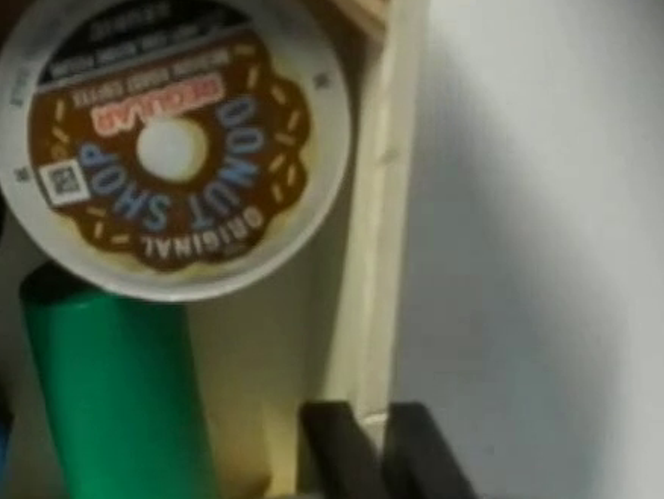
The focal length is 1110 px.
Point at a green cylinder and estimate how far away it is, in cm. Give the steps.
Location: (109, 340)
Opposite edges: (49, 418), (195, 384)
Span in pixels = sqrt((195 - 49)**2 + (418 - 384)**2) = 150 px
Real span ~ 2.7 cm
Depth = focal length * real span / span in pixels = 1110 * 2.7 / 150 = 20.0 cm
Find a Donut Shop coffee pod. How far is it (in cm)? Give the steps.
Location: (170, 87)
Opposite edges: (8, 204), (329, 43)
Span in pixels = sqrt((329 - 8)**2 + (204 - 43)**2) = 359 px
Real span ~ 4.9 cm
Depth = focal length * real span / span in pixels = 1110 * 4.9 / 359 = 15.2 cm
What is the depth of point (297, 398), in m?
0.220
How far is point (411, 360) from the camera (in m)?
0.252
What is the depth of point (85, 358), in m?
0.191
